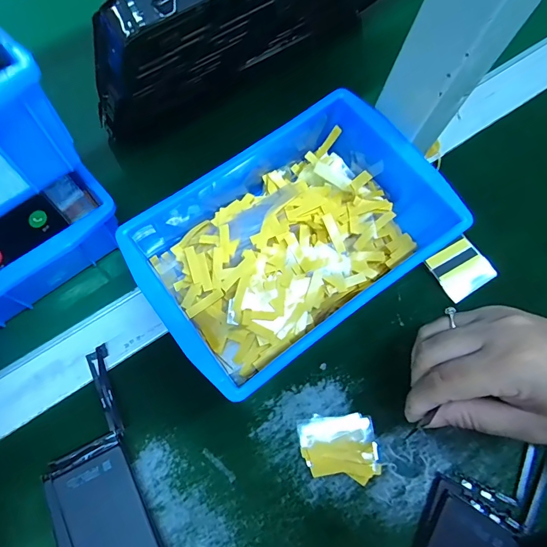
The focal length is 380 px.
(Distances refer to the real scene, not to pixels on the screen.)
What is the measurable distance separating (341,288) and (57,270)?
0.212m

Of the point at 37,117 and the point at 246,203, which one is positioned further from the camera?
the point at 246,203

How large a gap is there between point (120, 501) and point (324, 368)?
0.161 meters

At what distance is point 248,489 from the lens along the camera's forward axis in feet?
0.821

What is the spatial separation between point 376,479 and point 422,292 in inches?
5.55

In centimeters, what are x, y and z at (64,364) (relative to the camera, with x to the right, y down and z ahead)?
(-15.5, 6.7, 26.6)

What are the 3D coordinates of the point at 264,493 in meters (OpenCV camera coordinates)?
(-0.007, 0.147, 0.250)

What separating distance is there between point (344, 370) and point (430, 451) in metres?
0.077

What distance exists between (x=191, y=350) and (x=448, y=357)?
145 millimetres

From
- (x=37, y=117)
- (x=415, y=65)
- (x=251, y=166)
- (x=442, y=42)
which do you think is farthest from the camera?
(x=251, y=166)

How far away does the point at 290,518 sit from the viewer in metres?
0.248

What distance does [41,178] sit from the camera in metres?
0.202

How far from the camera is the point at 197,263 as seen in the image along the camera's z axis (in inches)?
10.66

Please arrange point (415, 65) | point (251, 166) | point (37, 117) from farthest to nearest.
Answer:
point (251, 166)
point (415, 65)
point (37, 117)

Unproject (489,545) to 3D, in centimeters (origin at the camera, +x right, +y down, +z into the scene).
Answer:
(13.1, 16.8, 24.4)

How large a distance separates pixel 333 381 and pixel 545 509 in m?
0.153

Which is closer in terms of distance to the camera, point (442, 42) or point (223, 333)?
point (442, 42)

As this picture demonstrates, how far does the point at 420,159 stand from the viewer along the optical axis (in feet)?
0.892

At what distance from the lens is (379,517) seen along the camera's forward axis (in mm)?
253

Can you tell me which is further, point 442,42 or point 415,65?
point 415,65

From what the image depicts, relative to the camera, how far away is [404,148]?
10.71 inches

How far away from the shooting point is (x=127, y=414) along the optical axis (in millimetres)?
259

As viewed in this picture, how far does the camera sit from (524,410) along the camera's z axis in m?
0.212
